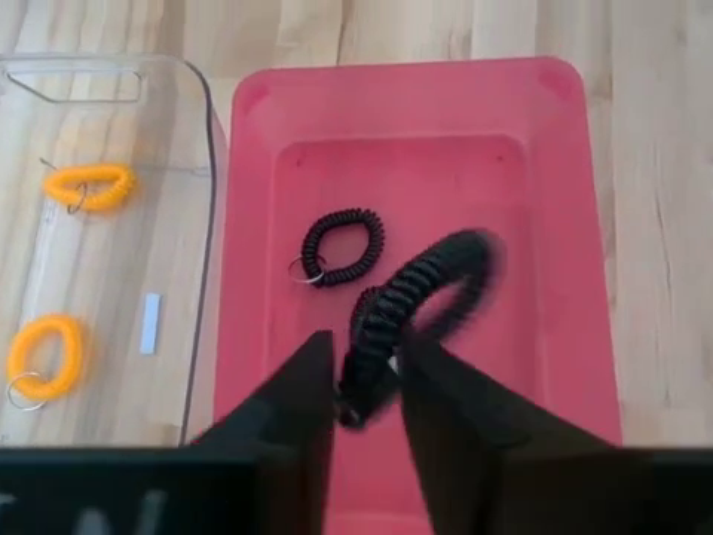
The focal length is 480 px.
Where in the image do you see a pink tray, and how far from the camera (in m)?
(559,223), 0.282 m

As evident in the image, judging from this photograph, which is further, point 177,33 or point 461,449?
point 177,33

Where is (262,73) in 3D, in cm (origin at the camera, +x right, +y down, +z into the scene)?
(-5.4, -10.9, 26.9)

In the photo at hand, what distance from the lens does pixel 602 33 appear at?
1.115ft

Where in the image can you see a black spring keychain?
[418,305]

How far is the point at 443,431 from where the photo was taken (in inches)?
3.03

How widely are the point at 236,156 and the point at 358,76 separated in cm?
8.2

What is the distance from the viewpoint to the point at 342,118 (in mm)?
309

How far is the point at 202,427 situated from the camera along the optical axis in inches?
11.52

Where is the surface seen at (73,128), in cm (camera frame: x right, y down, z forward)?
(-21.0, -10.3, 34.2)

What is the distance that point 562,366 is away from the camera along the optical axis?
0.887 feet

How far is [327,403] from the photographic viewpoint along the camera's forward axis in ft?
0.254

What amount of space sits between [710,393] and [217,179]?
33.1cm

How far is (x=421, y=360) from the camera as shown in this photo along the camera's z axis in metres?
0.090

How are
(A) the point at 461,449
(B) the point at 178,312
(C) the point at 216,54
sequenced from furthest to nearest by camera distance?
(C) the point at 216,54, (B) the point at 178,312, (A) the point at 461,449

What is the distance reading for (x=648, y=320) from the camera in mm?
297

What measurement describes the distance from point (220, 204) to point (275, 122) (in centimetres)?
6.8

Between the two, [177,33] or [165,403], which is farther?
[177,33]

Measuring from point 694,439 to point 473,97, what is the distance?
234mm
